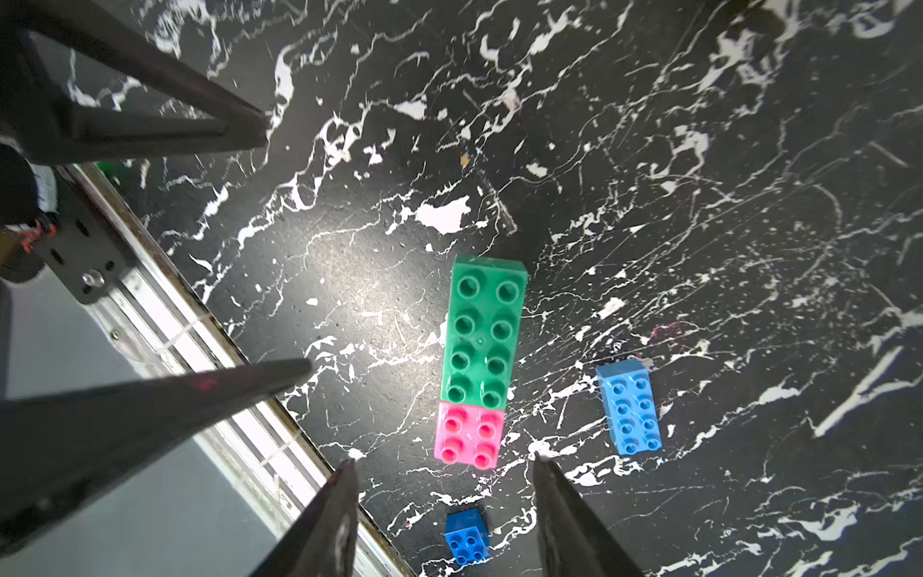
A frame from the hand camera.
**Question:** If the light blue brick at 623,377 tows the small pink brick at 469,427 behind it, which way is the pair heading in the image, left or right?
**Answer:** Right

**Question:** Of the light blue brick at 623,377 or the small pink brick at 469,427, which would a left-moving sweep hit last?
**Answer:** The small pink brick

